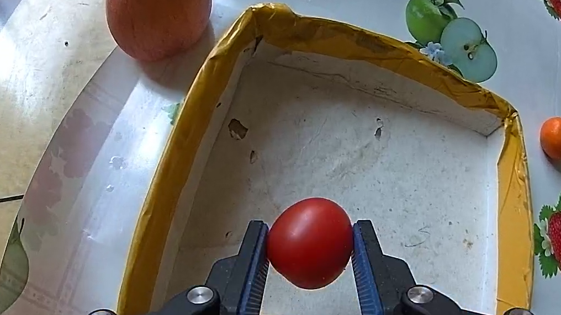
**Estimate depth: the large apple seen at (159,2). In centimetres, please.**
16.1cm.

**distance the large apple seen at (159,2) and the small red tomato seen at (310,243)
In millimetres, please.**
147mm.

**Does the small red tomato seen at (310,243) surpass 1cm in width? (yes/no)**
Yes.

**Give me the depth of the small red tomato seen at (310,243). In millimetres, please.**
107mm.

